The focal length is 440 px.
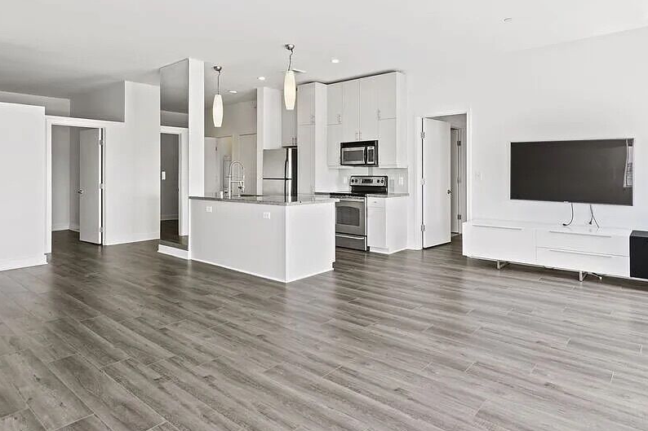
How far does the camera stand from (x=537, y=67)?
5.33 m

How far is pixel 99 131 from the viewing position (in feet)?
25.2

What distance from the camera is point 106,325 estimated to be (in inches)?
143

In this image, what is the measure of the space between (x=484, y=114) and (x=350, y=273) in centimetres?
290

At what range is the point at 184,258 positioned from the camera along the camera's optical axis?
640 centimetres

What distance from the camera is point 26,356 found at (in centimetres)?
305

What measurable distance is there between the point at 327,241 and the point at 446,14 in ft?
9.59

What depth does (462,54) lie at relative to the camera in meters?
5.66

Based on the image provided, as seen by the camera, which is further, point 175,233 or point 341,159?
point 175,233

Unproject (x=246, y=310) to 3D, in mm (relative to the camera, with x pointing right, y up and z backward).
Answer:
(-677, -830, -3970)

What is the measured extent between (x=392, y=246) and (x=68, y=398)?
4895 mm

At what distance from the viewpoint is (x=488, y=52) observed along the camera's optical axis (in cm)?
555

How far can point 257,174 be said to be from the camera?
852cm

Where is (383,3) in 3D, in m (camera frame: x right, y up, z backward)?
(0.57, 2.00, -3.95)

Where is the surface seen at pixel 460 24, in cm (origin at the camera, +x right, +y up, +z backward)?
(148, 207, -451)

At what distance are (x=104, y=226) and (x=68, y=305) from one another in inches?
153

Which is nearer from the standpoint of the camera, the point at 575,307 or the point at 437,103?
the point at 575,307

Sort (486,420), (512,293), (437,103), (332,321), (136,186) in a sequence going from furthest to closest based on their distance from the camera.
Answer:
(136,186), (437,103), (512,293), (332,321), (486,420)

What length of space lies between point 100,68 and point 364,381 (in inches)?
250

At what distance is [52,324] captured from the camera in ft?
12.0

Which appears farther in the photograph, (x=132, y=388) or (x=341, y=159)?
(x=341, y=159)

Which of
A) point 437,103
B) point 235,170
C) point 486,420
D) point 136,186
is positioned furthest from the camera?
point 235,170

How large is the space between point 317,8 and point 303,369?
128 inches
